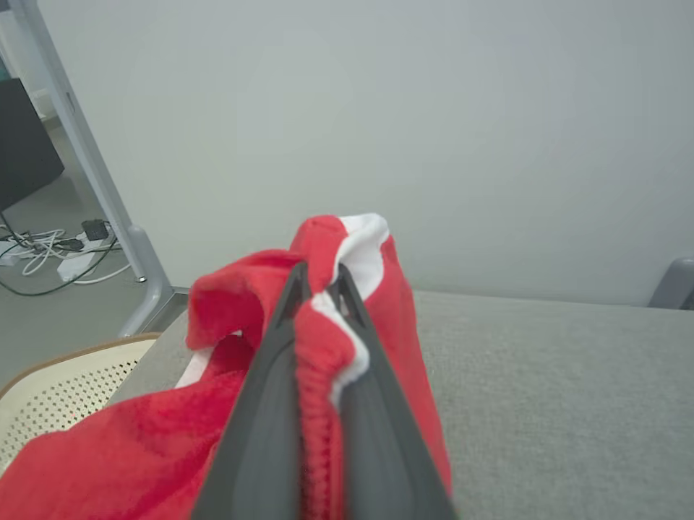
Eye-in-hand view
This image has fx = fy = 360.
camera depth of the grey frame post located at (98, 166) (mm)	639
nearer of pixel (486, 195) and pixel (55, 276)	pixel (486, 195)
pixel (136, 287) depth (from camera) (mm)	946
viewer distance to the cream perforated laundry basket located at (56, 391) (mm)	569
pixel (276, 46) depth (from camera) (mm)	458
